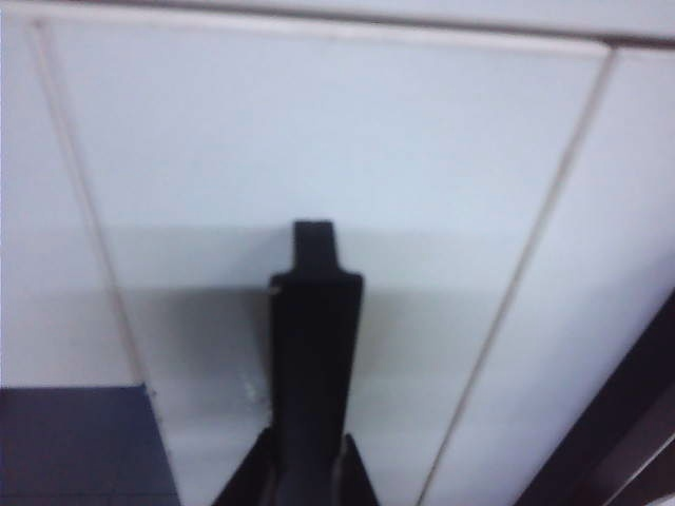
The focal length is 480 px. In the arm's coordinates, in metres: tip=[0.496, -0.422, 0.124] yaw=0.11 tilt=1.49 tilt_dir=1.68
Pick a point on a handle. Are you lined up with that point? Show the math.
Handle: at (313, 349)
Spot straight below the gripper: (299, 445)
Error right in the image ≈ 0.003 m
Error up in the image ≈ 0.001 m
Image right, in the arm's axes = (cos(yaw), sin(yaw)) = (cos(0.11), sin(0.11)) = (0.994, 0.110)
Image up, in the arm's axes = (-sin(yaw), cos(yaw)) = (-0.110, 0.994)
Move = error right × image right + error up × image up = 0.003 × (0.994, 0.110) + 0.001 × (-0.110, 0.994) = (0.003, 0.001) m
Goal = tip + move = (0.496, -0.422) + (0.003, 0.001) = (0.499, -0.421) m
Distance to move = √(0.003² + 0.001²) = 0.003 m
Lined up (within 0.02 m)? 0.003 < 0.02, so yes
